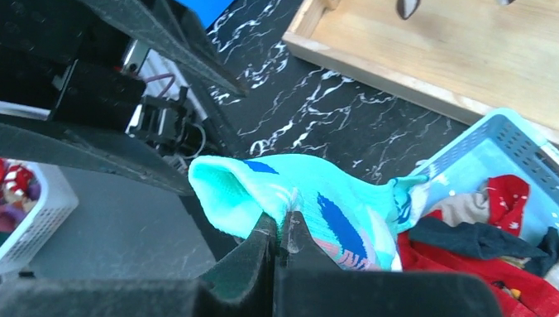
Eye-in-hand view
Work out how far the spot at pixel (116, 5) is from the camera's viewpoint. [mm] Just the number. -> 176
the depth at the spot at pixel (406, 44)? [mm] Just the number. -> 554
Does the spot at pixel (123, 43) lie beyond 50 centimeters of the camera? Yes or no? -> no
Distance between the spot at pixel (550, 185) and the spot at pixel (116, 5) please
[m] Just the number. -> 0.488
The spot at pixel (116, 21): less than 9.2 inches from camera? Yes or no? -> yes
